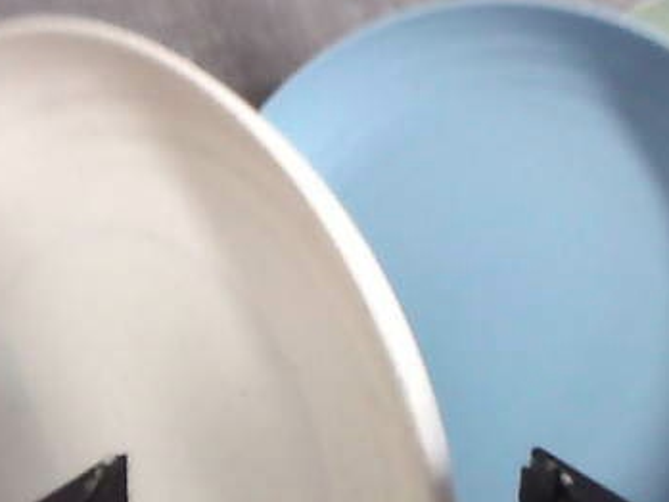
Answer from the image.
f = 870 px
Tell me how far into the scene the spot at pixel (627, 441) sits, measured from the camera.
[A] 12 cm
[B] 24 cm
[C] 6 cm
B
Tell me how far into the scene the spot at pixel (424, 56) sits, measured from the camera.
[A] 53 cm
[B] 27 cm
[C] 103 cm
B
Tell me how far into the scene the spot at pixel (397, 428) sits, measured from the camera.
[A] 26 cm
[B] 51 cm
[C] 13 cm
C
